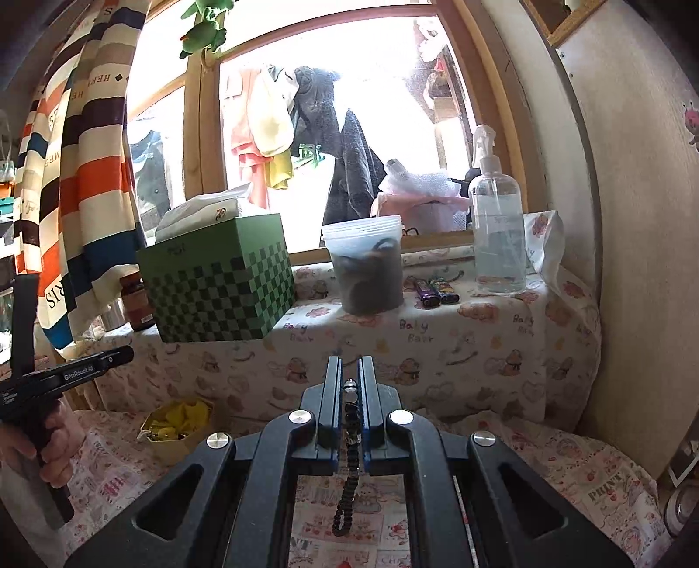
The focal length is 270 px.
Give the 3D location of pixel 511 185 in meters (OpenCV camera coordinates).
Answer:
(0.193, -0.131, 0.259)

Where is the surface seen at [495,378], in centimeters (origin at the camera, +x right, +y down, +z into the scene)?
(18.0, 10.2, 28.5)

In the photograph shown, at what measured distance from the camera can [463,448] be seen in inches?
2.50

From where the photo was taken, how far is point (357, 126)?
66.7 cm

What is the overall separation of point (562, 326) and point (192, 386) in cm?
53.5

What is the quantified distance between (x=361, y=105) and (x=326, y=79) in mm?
150

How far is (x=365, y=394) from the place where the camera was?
0.090m

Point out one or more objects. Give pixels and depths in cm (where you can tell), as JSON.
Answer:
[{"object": "plastic tub", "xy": [369, 267], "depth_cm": 28.9}, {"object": "spray bottle", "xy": [496, 219], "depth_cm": 28.3}, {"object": "yellow-lined box", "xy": [177, 426]}, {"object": "black beaded necklace", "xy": [353, 468]}]

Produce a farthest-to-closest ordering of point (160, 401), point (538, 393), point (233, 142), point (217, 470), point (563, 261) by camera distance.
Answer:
1. point (233, 142)
2. point (160, 401)
3. point (563, 261)
4. point (538, 393)
5. point (217, 470)

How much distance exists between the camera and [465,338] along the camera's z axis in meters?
0.274

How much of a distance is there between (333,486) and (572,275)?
1.272ft

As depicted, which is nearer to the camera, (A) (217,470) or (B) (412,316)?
(A) (217,470)

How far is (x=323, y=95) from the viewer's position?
2.208 ft

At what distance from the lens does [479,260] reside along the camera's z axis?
312 millimetres

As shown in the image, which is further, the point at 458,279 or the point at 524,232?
the point at 458,279

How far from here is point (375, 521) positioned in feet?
0.584

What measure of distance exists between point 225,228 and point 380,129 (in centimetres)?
71.1

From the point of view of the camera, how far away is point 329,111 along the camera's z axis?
69.8 cm
